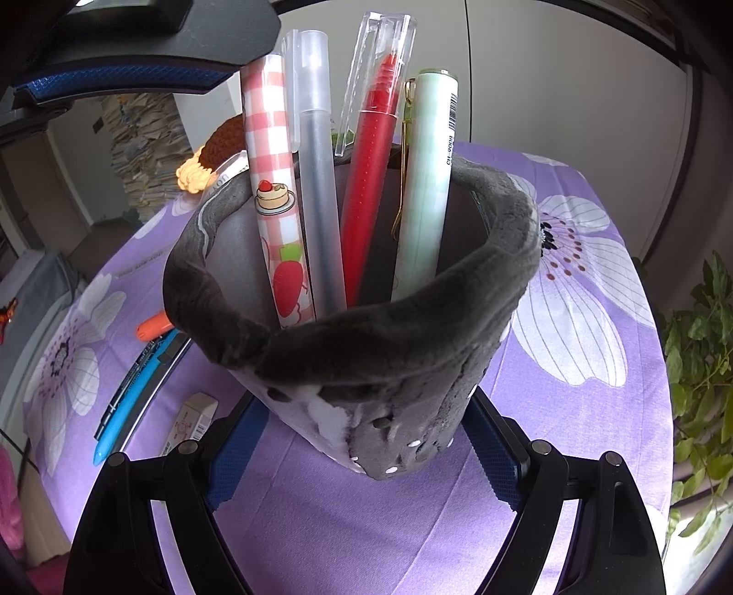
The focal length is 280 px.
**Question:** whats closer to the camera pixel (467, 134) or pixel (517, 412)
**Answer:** Pixel (517, 412).

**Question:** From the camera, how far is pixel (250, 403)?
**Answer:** ~8.9 centimetres.

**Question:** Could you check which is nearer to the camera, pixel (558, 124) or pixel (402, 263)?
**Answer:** Pixel (402, 263).

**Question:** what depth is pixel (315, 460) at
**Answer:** ~11.1 centimetres.

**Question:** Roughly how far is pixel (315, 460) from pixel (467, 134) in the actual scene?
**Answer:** ~63.4 centimetres.

